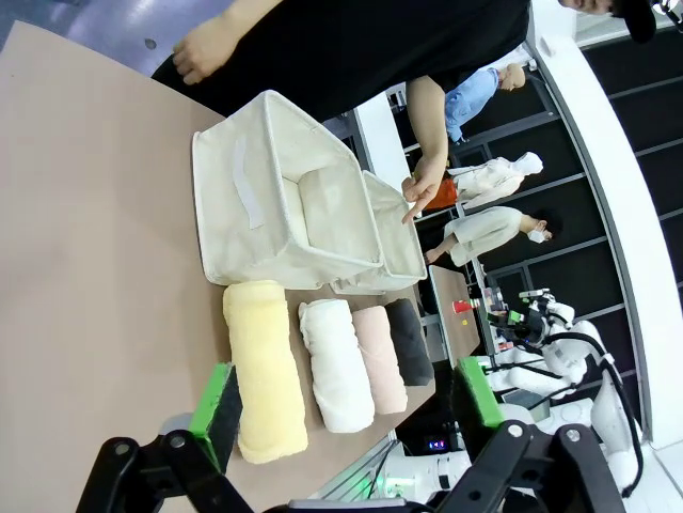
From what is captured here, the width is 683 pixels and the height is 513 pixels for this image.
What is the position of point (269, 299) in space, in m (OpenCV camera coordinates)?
(-0.084, 0.044, 0.451)

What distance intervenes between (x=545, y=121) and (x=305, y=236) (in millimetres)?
4617

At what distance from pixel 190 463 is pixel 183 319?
346 millimetres

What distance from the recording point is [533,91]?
4.189m

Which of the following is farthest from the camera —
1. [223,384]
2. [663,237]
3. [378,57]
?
[663,237]

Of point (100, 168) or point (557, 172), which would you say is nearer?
point (100, 168)

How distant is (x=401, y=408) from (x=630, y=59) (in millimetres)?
5275

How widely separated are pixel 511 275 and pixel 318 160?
410.1 centimetres

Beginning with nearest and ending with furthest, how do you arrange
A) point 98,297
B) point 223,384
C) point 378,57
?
point 223,384
point 98,297
point 378,57

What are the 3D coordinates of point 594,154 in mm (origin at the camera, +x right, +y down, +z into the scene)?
(2863, -1219, 3594)

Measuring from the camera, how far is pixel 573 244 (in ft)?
12.744

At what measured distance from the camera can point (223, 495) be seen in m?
0.077

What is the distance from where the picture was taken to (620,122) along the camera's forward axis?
3.497 metres

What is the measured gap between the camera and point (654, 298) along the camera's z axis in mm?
3147

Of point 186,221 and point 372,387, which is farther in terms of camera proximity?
point 372,387

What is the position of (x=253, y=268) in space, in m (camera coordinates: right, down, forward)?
(-0.104, 0.007, 0.452)

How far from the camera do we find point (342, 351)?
1.887 ft

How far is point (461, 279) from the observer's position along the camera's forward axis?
8.854 feet

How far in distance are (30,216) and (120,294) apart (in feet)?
0.392

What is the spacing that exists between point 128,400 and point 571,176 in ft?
15.777

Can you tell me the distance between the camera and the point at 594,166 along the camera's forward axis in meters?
3.592

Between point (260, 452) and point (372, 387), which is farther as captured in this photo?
point (372, 387)

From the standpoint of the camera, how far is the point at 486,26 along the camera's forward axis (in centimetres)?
56.4
